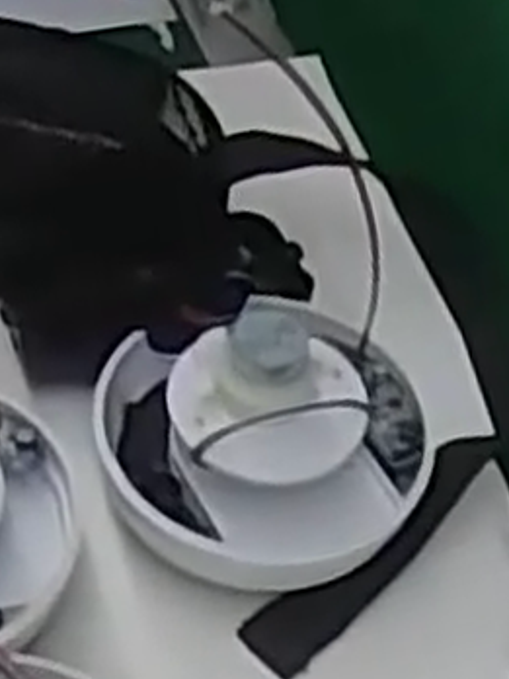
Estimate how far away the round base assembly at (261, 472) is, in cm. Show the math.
Edges: (95, 443), (425, 443)
True size ≈ 10.7 cm
Size in the image = 425 - 95 = 330 px
Focal length ≈ 1540 px
Distance = focal length × true size / size in the image = 1540 × 10.7 / 330 = 49.9 cm
